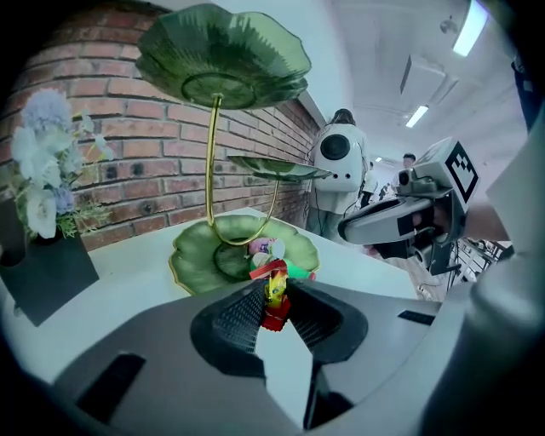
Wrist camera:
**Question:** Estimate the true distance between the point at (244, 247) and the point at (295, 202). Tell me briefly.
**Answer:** Roughly 104.2cm in a straight line.

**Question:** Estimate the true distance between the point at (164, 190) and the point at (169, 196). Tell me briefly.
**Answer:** Roughly 2.7cm in a straight line.

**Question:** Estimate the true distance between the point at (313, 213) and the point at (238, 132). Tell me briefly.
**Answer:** Roughly 78.9cm in a straight line.

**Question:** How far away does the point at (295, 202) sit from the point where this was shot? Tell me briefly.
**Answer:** About 123.0cm from the camera.

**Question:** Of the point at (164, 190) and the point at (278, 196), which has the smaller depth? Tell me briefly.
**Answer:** That would be the point at (164, 190).

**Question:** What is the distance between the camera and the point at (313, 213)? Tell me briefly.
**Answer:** The point at (313, 213) sits about 102.0cm away.

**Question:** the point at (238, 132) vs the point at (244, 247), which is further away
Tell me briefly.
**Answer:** The point at (238, 132), by depth.

